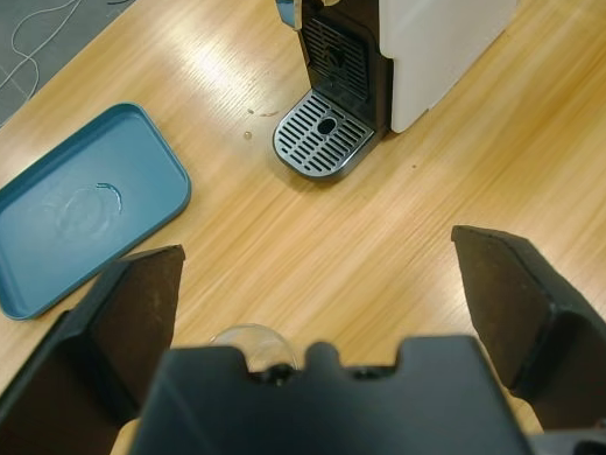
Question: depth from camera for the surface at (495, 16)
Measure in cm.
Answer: Approximately 33.6cm.

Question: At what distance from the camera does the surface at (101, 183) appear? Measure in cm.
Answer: The depth is 40.8cm.

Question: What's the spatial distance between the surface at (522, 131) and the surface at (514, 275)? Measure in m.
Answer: Around 0.307m, point to point.

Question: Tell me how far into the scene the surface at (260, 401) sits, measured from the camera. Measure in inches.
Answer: Looks like 1.9in.

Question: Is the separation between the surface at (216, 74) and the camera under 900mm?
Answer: yes

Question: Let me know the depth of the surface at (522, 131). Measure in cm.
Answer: Around 33.0cm.

